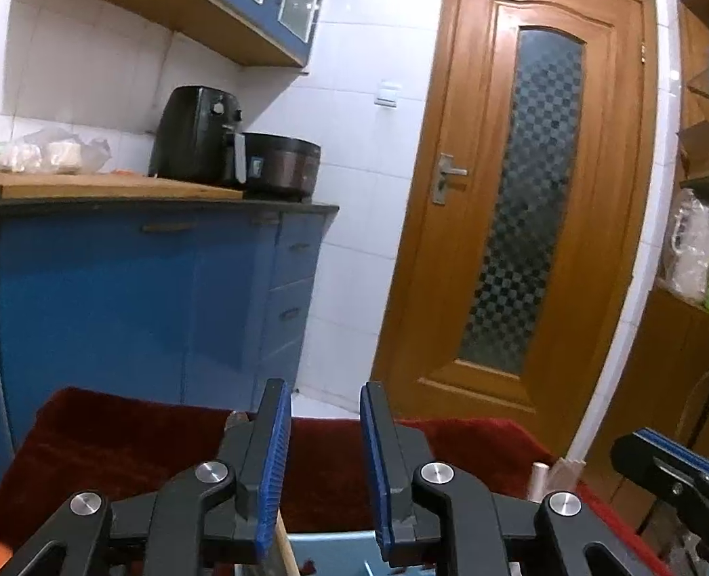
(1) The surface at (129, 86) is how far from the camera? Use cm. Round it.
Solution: about 104 cm
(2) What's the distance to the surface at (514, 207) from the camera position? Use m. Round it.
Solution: about 1.38 m
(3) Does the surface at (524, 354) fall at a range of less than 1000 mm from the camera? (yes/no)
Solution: no
